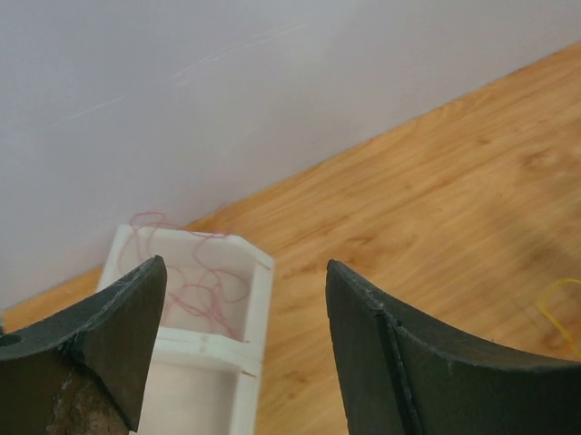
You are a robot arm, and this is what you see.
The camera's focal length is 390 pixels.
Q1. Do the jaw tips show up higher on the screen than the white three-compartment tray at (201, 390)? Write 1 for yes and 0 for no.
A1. 1.

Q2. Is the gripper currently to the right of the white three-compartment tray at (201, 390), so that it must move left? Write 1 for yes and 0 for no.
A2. 1

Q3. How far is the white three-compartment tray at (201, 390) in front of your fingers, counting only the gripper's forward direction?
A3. 4.5 centimetres.

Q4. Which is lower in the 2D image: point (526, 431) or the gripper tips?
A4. Point (526, 431).

